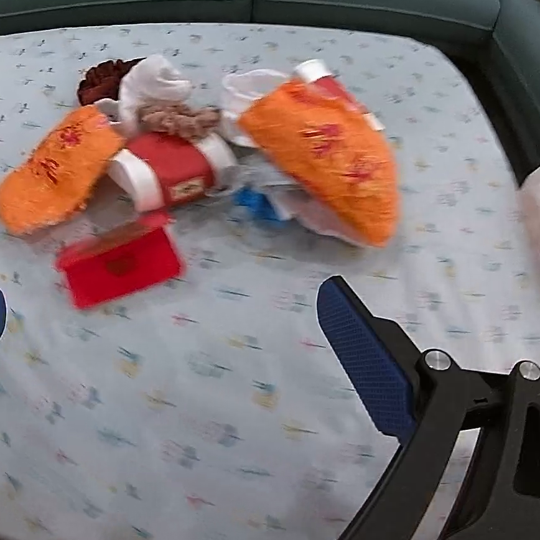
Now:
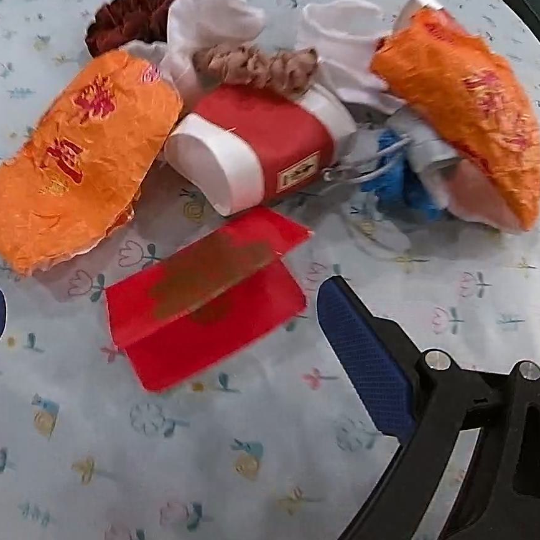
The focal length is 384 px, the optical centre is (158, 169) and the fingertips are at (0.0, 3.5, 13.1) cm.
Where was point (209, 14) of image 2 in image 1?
[146, 85]
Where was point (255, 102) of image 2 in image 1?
[167, 143]
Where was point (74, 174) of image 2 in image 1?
[53, 179]
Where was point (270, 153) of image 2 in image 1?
[167, 176]
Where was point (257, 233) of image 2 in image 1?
[153, 225]
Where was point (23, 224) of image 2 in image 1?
[20, 205]
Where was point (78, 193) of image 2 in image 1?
[54, 190]
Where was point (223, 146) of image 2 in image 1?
[135, 170]
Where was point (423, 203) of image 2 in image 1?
[273, 216]
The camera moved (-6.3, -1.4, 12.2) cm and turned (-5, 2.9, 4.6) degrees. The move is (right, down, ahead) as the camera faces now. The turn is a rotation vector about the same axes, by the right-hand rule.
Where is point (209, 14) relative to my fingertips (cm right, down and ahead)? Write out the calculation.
Same point in image 1: (146, 85)
Lens distortion: small
Corrected for the turn = (146, 85) rotated by (5, -2.9, -4.6) degrees = (118, 51)
Disparity in x = 118 - 209 = -91 px
Pixels from centre = 118 - 158 = -40 px
Depth = (focal length · move right - pixels from centre · move ahead) / disparity = (384 · (-6.3) - (-40) · 12.2) / (-91) = (-2419.2 - (-488)) / (-91) = -1931.2 / (-91) = 21.2 cm
Right of the camera ≈ 3.0 cm
Down from the camera ≈ -9.1 cm
From the fingertips = (right, down, depth) - fingertips = (3.0, -9.1, 21.2) - (0.0, 3.5, 13.1) = (3.0, -12.6, 8.1) cm
Would the fingertips close on that exact spot? no
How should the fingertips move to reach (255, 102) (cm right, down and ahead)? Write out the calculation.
Same point in image 1: (167, 143)
Lens distortion: small
Corrected for the turn = (167, 143) rotated by (5, -2.9, -4.6) degrees = (144, 109)
Disparity in x = 144 - 255 = -111 px
Pixels from centre = 144 - 158 = -14 px
Depth = (focal length · move right - pixels from centre · move ahead) / disparity = (384 · (-6.3) - (-14) · 12.2) / (-111) = (-2419.2 - (-170.8)) / (-111) = -2248.4 / (-111) = 20.3 cm
Right of the camera ≈ 5.3 cm
Down from the camera ≈ -3.6 cm
From the fingertips = (right, down, depth) - fingertips = (5.3, -3.6, 20.3) - (0.0, 3.5, 13.1) = (5.3, -7.1, 7.2) cm
Would the fingertips close on that exact spot? no
